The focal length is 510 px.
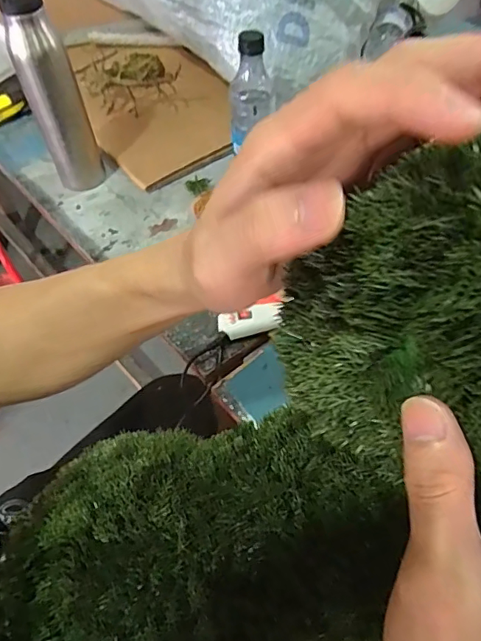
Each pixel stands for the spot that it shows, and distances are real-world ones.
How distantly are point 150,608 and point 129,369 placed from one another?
3.578 feet

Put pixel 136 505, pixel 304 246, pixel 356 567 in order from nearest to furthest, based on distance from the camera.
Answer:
pixel 304 246, pixel 356 567, pixel 136 505

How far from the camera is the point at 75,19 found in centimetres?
118.3

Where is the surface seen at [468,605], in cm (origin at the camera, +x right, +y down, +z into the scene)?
(7.1, 9.0, 14.9)

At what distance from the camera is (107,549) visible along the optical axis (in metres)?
0.297

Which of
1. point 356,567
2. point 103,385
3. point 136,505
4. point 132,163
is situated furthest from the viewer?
point 103,385

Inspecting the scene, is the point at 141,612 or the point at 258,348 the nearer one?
the point at 141,612

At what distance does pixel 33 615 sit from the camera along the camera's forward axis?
0.294 metres

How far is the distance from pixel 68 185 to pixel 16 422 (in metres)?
0.826

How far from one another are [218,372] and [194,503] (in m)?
0.243

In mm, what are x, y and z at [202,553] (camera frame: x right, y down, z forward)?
(-22, 136, 283)

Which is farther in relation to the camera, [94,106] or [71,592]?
[94,106]

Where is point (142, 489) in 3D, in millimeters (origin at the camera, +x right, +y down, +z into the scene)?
(-64, 112, 324)

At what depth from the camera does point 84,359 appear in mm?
315

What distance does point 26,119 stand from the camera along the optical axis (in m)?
0.866

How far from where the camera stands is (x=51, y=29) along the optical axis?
2.003 ft

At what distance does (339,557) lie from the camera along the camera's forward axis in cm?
25.2

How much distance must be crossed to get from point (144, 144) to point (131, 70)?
0.149m

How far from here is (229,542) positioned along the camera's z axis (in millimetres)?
282

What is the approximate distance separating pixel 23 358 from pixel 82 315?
0.056 metres

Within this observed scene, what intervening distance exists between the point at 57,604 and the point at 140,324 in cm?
17.6

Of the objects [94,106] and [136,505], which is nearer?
[136,505]

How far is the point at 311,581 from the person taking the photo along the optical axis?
257 mm
